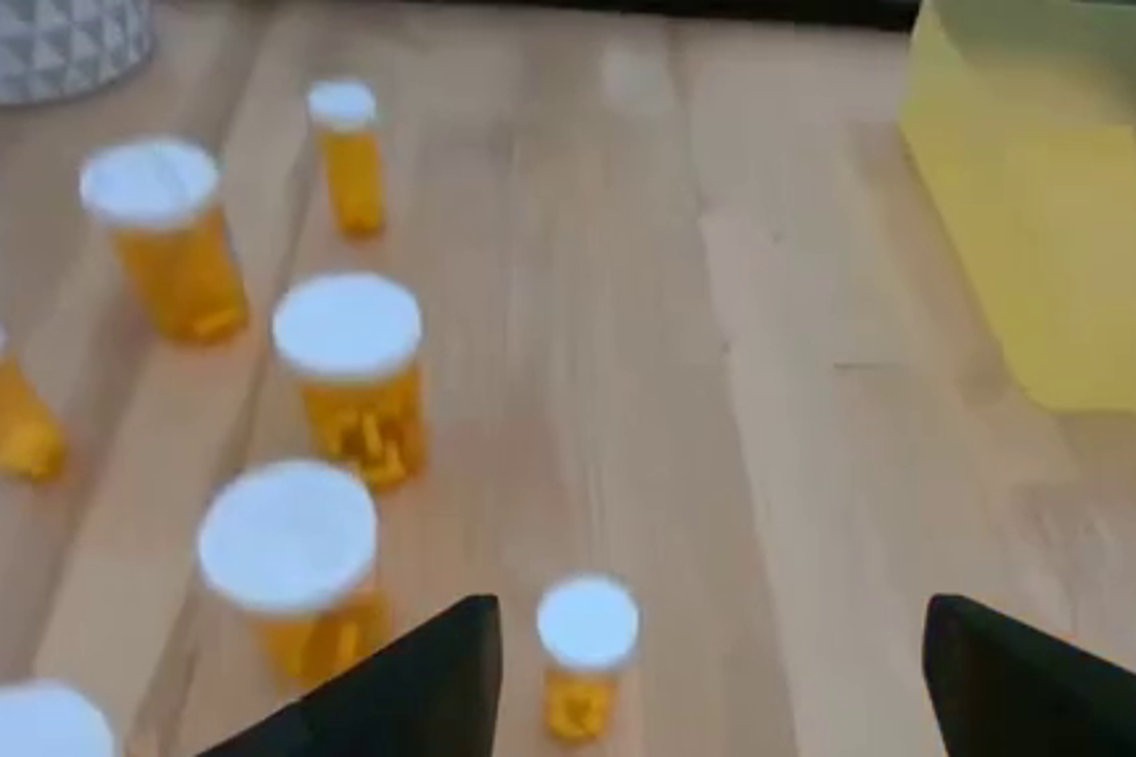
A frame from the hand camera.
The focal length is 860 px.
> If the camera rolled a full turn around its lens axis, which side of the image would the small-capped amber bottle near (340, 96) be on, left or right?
Left
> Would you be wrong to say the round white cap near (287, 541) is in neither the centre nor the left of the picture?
Yes
